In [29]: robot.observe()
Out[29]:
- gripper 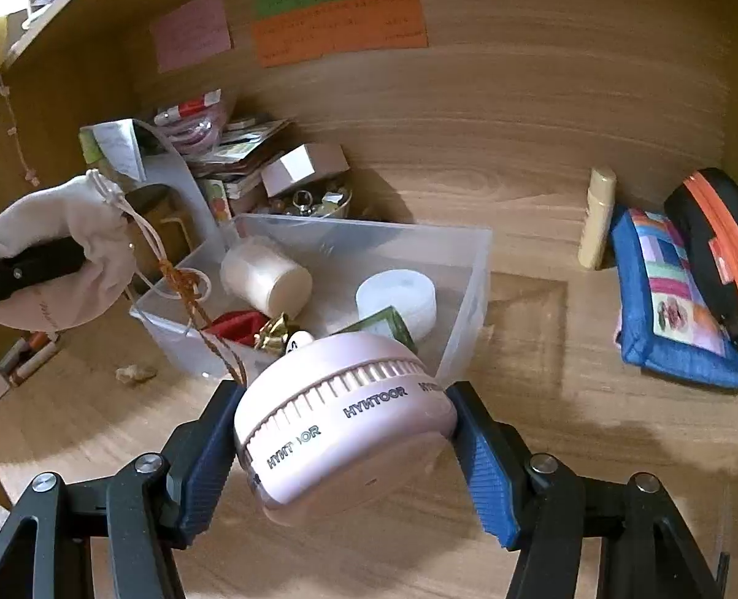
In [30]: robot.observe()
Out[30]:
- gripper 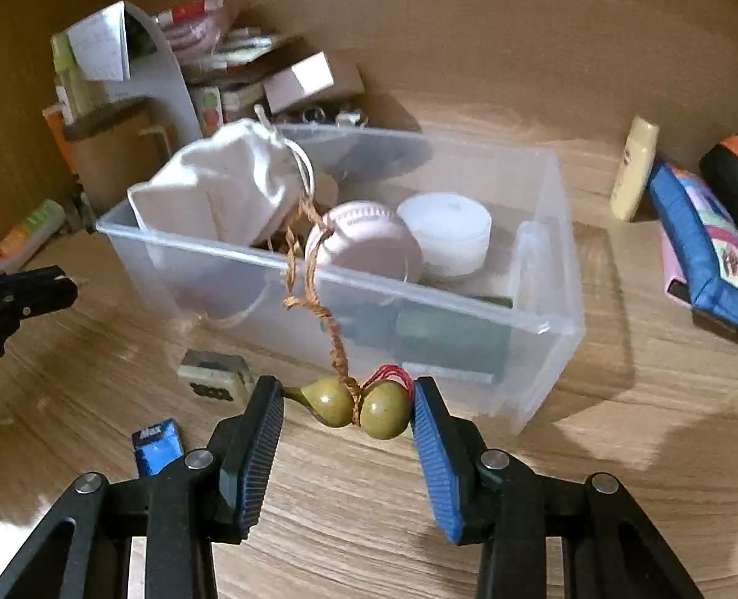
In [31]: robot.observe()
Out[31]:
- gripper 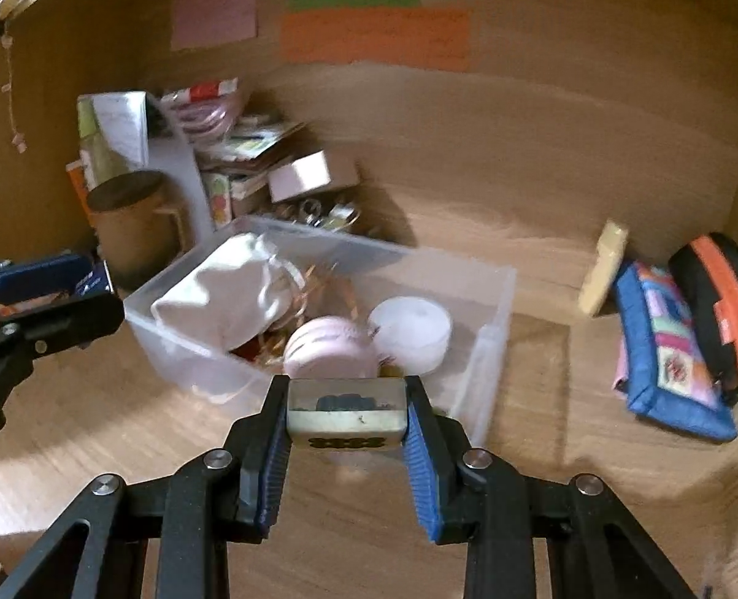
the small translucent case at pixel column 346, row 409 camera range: 0.102 meters
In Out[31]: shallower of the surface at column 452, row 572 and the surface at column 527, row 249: the surface at column 452, row 572
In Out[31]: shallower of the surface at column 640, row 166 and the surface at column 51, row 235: the surface at column 640, row 166
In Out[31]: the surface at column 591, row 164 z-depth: 0.311 meters
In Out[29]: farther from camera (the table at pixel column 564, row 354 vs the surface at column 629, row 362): the table at pixel column 564, row 354
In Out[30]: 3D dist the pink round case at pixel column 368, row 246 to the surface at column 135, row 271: 0.148 meters
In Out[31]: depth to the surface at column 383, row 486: 0.219 meters
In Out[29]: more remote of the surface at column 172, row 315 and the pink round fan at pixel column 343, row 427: the surface at column 172, row 315
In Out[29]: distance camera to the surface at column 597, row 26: 0.225 meters
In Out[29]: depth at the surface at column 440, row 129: 0.361 meters
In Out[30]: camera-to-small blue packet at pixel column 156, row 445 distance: 0.155 meters
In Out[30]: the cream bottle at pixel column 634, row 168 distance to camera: 0.267 meters
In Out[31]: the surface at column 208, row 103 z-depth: 0.342 meters
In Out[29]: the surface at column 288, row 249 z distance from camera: 0.374 meters
